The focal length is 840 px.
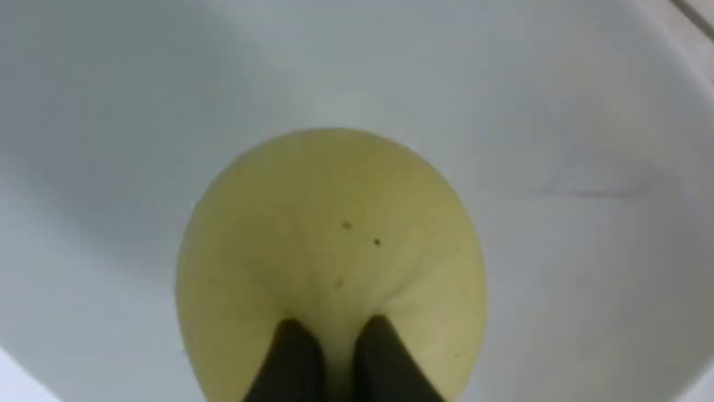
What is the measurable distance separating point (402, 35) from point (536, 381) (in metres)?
0.083

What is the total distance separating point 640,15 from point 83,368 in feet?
0.452

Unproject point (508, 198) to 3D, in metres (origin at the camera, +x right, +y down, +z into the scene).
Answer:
(0.032, -0.001, 0.180)

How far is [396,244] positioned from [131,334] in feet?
0.298

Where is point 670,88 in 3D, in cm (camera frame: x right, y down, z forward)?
(5.9, -2.1, 16.3)

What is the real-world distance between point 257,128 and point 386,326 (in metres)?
0.077

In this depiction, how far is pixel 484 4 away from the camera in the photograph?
173mm

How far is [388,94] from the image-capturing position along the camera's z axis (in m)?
0.177

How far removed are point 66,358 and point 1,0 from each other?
80 mm

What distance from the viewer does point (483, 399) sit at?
7.66 inches

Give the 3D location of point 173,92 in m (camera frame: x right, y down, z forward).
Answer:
(-0.039, -0.023, 0.177)

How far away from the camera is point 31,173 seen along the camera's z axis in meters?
0.178

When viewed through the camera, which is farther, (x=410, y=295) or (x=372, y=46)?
(x=372, y=46)

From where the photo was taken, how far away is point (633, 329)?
0.193 meters

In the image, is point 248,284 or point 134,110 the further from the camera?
point 134,110

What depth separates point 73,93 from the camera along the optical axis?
0.577ft

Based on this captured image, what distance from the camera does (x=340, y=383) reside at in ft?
0.354

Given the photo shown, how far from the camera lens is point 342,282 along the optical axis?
112 mm

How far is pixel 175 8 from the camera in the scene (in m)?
0.174

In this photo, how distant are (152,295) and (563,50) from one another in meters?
0.101

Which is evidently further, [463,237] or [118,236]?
[118,236]
